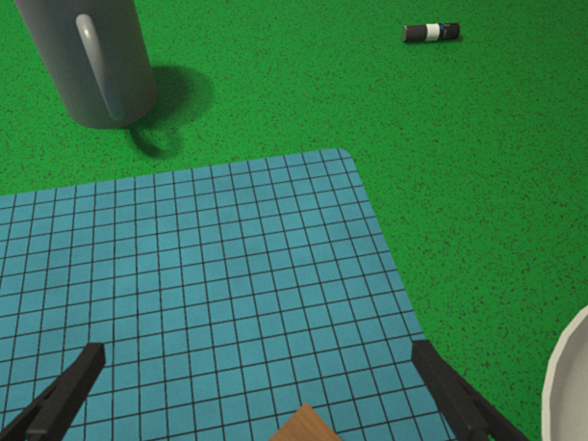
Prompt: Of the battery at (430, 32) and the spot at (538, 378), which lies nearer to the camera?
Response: The spot at (538, 378)

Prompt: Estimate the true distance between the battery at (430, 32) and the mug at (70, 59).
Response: 12.1 inches

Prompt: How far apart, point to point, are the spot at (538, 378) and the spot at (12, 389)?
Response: 11.0 inches

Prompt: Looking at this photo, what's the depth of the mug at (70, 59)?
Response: 11.5 inches

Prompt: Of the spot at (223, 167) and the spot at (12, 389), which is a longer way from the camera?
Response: The spot at (223, 167)

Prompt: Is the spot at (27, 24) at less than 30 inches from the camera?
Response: Yes

